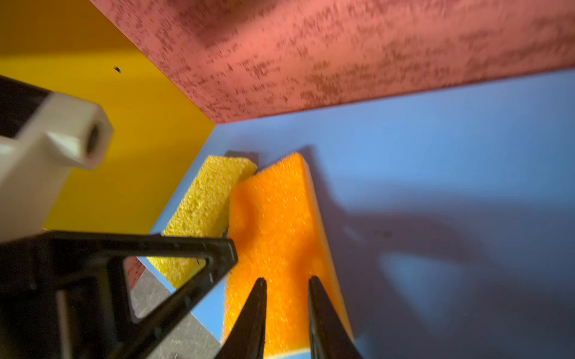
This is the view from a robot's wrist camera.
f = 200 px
[request] Going 90 mm along the direction the fingers point: short of the orange sponge near column 276, row 233 still? Answer yes or no.
[reply] no
[request] With 200 mm more along my pointing direction, would I still be short of the yellow sponge near column 200, row 218? Answer yes or no.
[reply] no
[request] Exercise: find the lateral displacement from the fingertips to the yellow sponge near column 200, row 218. Give it in mm.
[reply] left by 80 mm
[request] Determine the left-right offset of the orange sponge near column 276, row 233 from the fingertips. Give it in mm.
[reply] left by 5 mm
